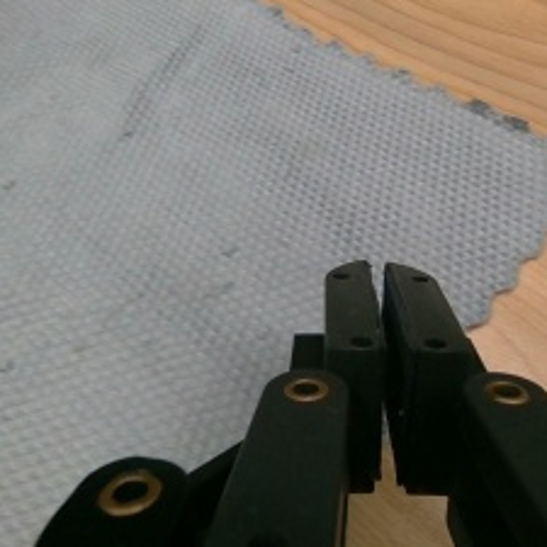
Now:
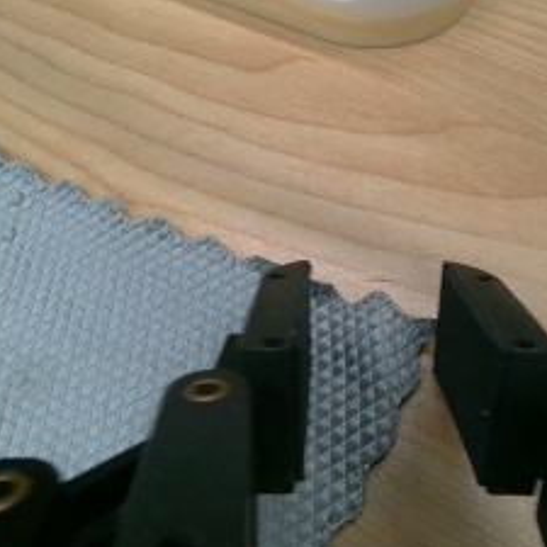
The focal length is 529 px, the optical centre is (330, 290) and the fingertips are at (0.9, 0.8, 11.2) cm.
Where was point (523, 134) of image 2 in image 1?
out of view
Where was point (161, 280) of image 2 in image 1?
[402, 110]
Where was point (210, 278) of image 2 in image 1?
[437, 113]
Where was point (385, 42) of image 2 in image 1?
out of view
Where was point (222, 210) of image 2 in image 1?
[442, 75]
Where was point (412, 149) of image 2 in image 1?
out of view
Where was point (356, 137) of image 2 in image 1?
[540, 46]
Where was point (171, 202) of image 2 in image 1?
[406, 66]
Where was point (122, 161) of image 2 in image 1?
[368, 38]
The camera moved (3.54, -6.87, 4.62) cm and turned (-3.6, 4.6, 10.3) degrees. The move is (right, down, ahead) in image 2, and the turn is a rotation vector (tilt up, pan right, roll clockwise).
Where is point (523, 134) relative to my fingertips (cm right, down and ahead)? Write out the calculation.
In image 1: out of view, so can't triangulate
Depth ≈ 13.8 cm
Right of the camera = (x - centre x) × depth / focal length = (523 - 330) × 13.8 / 529 = 5.0 cm
Down from the camera = (y - centre y) × depth / focal length = (134 - 290) × 13.8 / 529 = -4.1 cm
Offset = (right, down, depth) - fingertips = (5.0, -4.1, 13.8) - (0.9, 0.8, 11.2) = (4.1, -4.9, 2.6) cm
Is that point where the fingertips would close? no
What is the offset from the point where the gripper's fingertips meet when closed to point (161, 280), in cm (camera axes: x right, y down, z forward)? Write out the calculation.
In image 1: (402, 110)
Lens distortion: small
With the camera's turn undone = (402, 110) rotated by (3.6, -4.6, -10.3) degrees = (324, 67)
Disparity in y = 67 - 280 = -213 px
Pixels from centre = 67 - 290 = -223 px
Depth = (focal length × move down - pixels from centre × move ahead) / disparity = (529 × (-6.87) - (-223) × 4.62) / (-213) = (-3634.23 - (-1030.26)) / (-213) = -2603.97 / (-213) = 12.2 cm
Right of the camera = (x - centre x) × depth / focal length = (161 - 330) × 12.2 / 529 = -3.9 cm
Down from the camera = (y - centre y) × depth / focal length = (280 - 290) × 12.2 / 529 = -0.2 cm
Offset = (right, down, depth) - fingertips = (-3.9, -0.2, 12.2) - (0.9, 0.8, 11.2) = (-4.8, -1.0, 1.0) cm
Is that point where the fingertips would close? maybe
